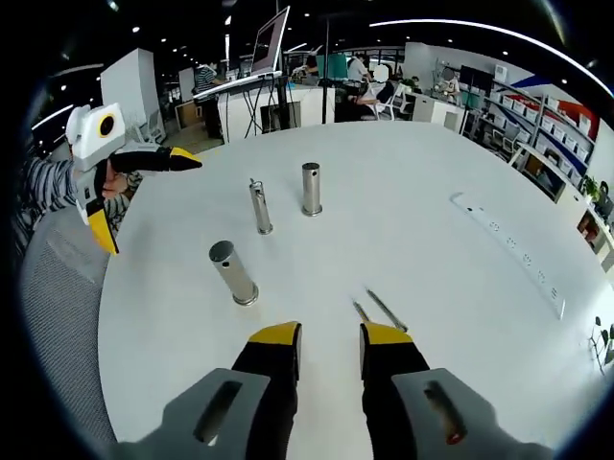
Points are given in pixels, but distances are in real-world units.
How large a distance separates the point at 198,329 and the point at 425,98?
3559mm

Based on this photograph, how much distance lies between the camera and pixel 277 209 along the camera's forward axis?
0.261 meters

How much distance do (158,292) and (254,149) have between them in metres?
0.358

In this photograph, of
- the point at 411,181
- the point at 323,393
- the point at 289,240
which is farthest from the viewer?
the point at 411,181

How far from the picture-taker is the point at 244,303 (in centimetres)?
16.6

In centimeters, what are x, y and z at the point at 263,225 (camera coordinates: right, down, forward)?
(-6.3, -1.0, 22.1)

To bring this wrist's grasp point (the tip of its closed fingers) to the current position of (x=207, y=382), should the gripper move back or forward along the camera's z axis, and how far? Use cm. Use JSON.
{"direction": "back", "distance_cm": 7.5}

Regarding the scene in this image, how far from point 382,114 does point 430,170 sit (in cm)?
219.9

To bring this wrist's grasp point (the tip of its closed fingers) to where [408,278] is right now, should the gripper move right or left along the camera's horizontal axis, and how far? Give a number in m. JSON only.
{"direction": "right", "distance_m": 0.084}

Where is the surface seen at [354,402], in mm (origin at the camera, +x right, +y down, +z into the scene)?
(26, 123, 110)

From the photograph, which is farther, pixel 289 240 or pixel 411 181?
pixel 411 181

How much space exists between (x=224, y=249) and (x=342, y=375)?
12.7 centimetres

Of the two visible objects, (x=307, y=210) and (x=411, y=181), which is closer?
(x=307, y=210)

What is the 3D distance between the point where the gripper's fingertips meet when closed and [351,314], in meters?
0.044

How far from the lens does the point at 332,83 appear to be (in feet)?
4.587

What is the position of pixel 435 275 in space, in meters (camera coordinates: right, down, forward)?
(0.122, 0.043, 0.187)

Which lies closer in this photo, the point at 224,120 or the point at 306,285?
the point at 306,285

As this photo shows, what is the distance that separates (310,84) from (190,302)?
8.378 ft

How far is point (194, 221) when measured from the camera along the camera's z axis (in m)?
0.246

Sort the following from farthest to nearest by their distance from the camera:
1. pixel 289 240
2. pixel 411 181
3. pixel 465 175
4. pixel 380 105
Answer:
pixel 380 105 → pixel 465 175 → pixel 411 181 → pixel 289 240

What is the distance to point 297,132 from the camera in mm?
492

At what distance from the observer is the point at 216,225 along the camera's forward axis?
0.787 ft

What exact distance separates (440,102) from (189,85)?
5.097m

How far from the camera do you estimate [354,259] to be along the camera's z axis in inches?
8.07

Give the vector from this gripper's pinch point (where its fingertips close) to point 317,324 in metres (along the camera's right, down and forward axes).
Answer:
(-0.006, 0.012, 0.031)

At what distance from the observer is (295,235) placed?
228 mm

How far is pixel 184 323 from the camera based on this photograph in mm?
147
